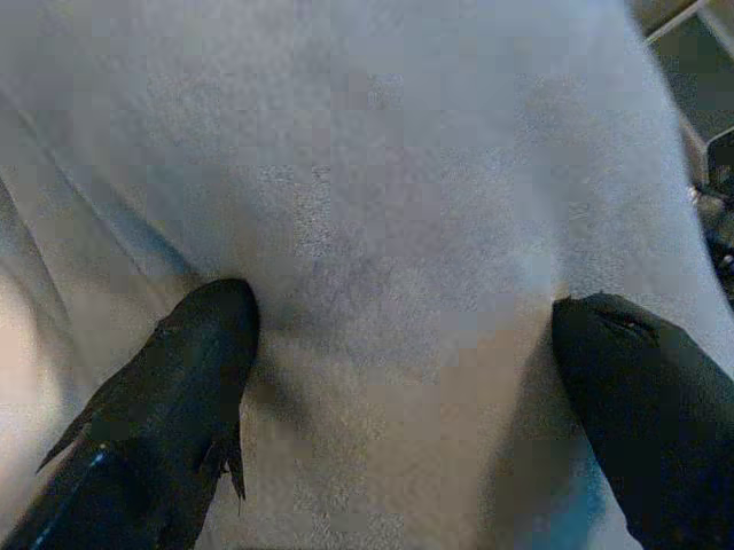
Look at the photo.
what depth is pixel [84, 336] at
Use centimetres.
10.4 cm
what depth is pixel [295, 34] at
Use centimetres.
7.3 cm
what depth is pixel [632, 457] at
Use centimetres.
7.4 cm
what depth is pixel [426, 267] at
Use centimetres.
8.9 cm
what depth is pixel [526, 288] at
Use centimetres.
9.6 cm
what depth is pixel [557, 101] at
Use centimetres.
9.8 cm
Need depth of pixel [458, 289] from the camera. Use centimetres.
9.1 cm
